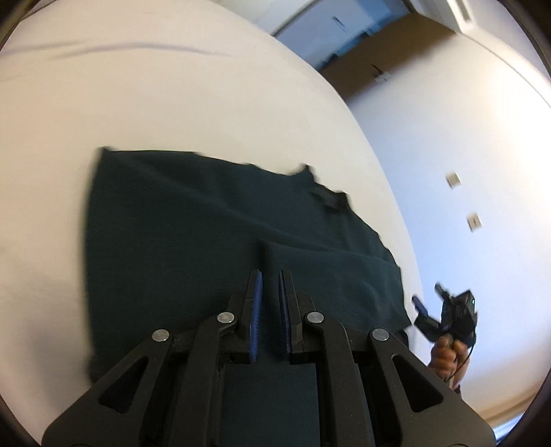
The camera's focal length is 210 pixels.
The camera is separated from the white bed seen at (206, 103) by 20.3 cm.
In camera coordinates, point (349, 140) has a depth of 57.7 cm.
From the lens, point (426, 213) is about 120.7 cm away.
